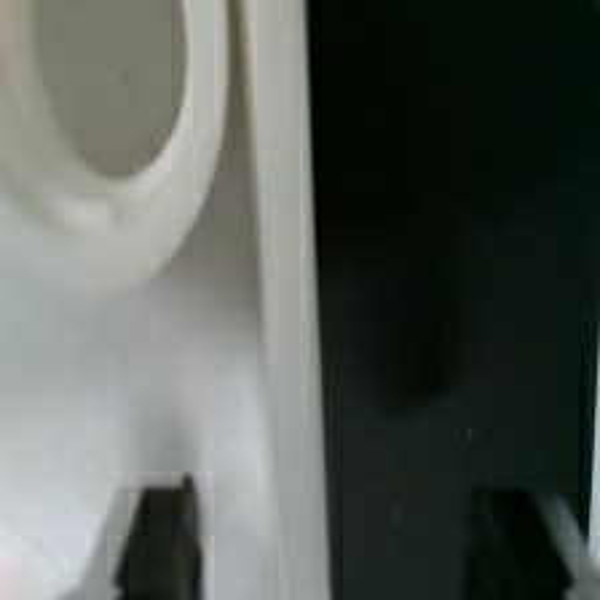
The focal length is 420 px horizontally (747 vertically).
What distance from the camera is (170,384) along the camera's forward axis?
8.1cm

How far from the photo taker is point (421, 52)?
0.080 metres

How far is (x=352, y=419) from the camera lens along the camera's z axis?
0.090m

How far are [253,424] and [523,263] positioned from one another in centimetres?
6.4

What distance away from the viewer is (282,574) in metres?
0.092

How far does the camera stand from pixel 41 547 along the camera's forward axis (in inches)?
3.19

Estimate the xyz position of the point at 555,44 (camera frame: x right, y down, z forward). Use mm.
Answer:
(52, -29, 88)

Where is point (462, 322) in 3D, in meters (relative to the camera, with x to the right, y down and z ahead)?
(0.035, 0.003, 0.095)

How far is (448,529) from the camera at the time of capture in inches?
4.14

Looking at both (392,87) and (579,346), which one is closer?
(392,87)

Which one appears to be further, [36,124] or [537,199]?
[537,199]

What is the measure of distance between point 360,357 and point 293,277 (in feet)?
0.067

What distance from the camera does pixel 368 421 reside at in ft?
0.306

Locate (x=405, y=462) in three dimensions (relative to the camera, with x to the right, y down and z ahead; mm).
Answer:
(24, 22, 99)

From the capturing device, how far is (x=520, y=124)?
0.090 metres

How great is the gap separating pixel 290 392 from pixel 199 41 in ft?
0.129

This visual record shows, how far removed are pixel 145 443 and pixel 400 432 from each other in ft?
0.179

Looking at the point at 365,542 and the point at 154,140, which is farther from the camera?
the point at 365,542

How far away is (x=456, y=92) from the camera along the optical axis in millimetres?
84

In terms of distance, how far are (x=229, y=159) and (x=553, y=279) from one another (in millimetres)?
75

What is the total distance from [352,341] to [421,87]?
3.1cm
